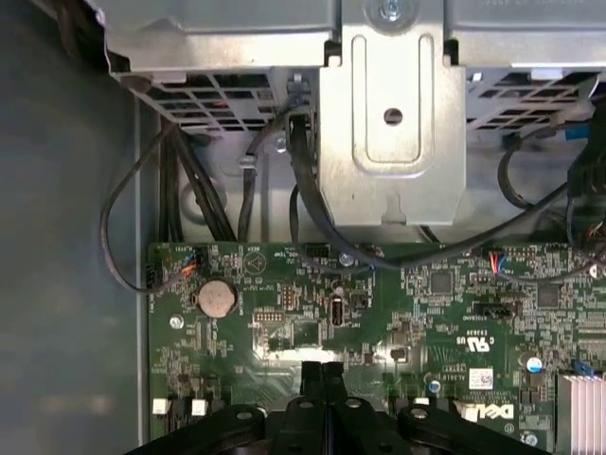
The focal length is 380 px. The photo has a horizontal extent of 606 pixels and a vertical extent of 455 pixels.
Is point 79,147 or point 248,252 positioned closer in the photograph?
point 79,147

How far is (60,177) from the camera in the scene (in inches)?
5.43

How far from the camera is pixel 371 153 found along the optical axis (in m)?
0.124

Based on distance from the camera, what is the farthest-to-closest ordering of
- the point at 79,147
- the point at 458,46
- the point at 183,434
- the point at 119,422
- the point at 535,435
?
the point at 535,435 > the point at 119,422 > the point at 79,147 > the point at 458,46 > the point at 183,434

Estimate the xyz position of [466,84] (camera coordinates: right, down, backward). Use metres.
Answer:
(0.061, -0.054, -0.137)

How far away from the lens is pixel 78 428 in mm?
151

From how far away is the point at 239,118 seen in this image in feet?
0.615

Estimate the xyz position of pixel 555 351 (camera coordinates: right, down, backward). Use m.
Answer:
(0.139, 0.065, -0.203)

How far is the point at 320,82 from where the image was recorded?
124 millimetres

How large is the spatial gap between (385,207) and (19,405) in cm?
13.3

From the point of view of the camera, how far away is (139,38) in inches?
5.00

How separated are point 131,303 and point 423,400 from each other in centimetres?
16.4

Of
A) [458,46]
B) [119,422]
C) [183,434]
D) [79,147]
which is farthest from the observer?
[119,422]

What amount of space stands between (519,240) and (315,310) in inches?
4.79

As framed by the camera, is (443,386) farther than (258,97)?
Yes

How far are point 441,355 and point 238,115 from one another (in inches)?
6.55

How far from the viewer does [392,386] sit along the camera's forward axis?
0.206 m

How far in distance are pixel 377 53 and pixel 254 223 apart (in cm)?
12.4

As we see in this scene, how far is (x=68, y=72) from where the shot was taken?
0.143 metres

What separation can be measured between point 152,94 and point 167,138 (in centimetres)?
6.7

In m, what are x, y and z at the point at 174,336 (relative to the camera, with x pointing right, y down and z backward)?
(-0.070, 0.059, -0.210)

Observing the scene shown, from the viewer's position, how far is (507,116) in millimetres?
183

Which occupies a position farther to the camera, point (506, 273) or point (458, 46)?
point (506, 273)
